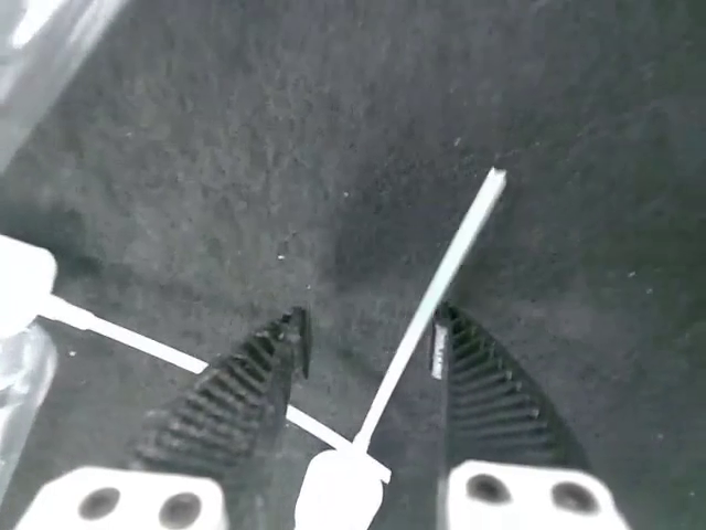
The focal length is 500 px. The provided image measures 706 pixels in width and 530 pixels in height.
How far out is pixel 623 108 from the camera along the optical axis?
124mm

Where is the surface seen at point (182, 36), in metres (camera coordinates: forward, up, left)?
(0.124, 0.054, 0.040)

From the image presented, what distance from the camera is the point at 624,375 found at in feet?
0.498

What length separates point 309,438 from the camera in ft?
0.531

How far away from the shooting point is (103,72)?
0.126m

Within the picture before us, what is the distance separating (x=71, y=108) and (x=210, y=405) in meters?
0.086

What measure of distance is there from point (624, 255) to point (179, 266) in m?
0.124

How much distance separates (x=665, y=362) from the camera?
0.149 m

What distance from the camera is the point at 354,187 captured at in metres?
0.135

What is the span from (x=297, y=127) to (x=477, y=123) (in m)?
0.046

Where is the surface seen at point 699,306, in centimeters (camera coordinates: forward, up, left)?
(14.2, -1.4, -10.0)

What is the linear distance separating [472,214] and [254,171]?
0.060 metres

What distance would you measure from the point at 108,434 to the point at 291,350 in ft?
0.297

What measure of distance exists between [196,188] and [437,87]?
6.8 cm

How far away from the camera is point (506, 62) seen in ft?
0.402

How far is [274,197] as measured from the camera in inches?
5.38

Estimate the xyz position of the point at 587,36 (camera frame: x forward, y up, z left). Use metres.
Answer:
(0.119, 0.053, -0.057)

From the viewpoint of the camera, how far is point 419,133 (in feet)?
0.425
